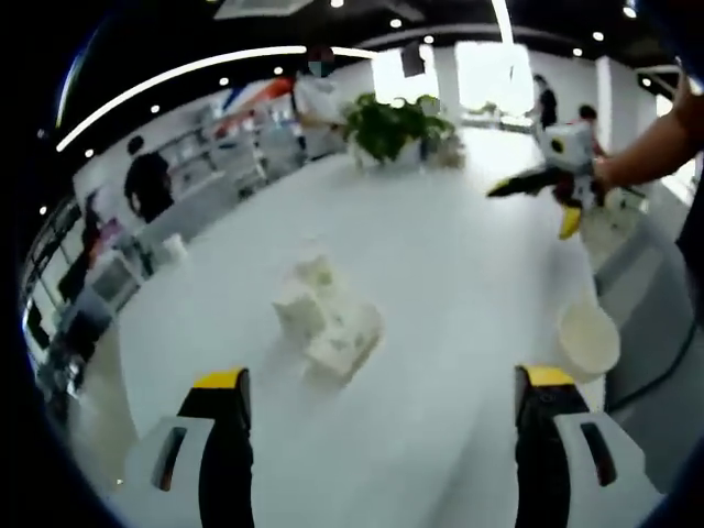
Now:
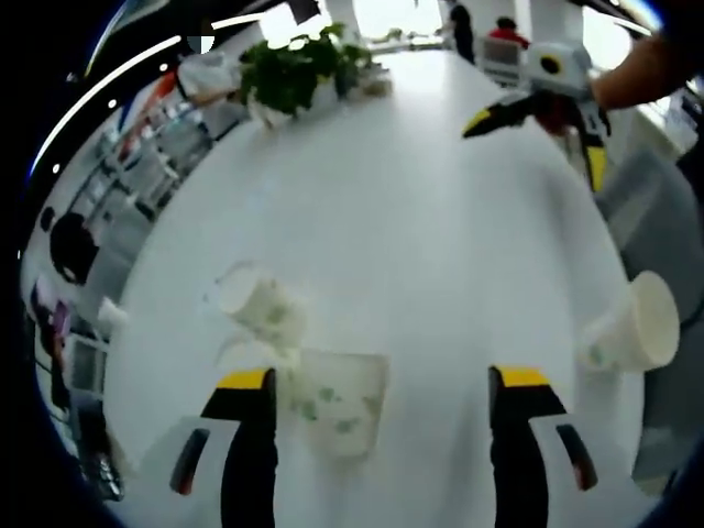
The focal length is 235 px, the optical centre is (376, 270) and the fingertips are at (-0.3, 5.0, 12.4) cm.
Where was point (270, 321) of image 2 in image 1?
[319, 282]
